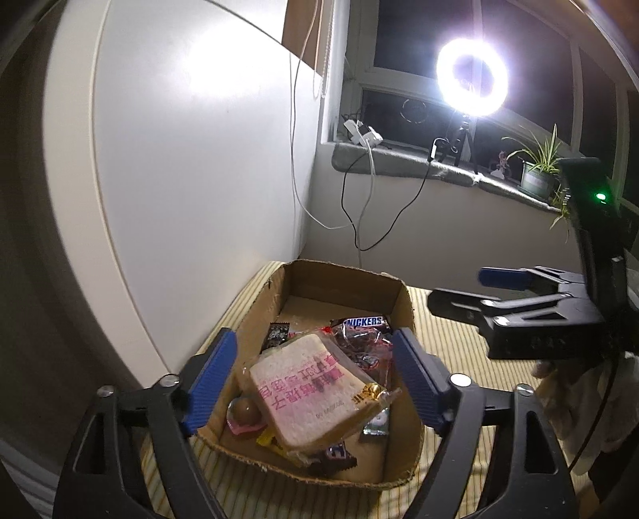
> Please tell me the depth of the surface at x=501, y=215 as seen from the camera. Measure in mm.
585 millimeters.
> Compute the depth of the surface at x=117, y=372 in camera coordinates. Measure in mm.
143 millimeters.
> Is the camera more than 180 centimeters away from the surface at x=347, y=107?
No.
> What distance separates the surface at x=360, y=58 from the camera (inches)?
38.5 inches.
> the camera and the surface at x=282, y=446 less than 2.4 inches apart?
No.
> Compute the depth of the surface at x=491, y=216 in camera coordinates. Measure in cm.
59.7 centimeters.
